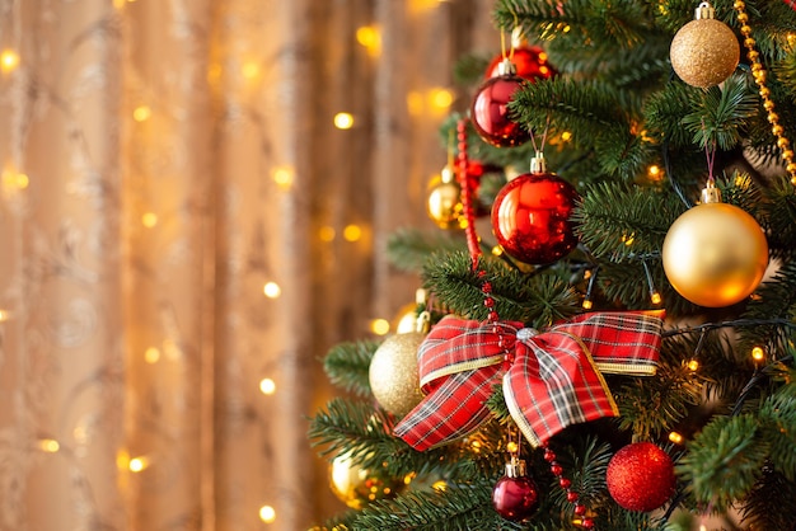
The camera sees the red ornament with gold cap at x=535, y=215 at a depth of seventy centimetres.
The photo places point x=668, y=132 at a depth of seventy-one centimetres.
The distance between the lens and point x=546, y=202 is seventy centimetres.
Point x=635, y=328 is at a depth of sixty-six centimetres.
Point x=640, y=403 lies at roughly sixty-six centimetres from the camera.
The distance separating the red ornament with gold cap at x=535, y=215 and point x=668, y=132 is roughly ten centimetres.
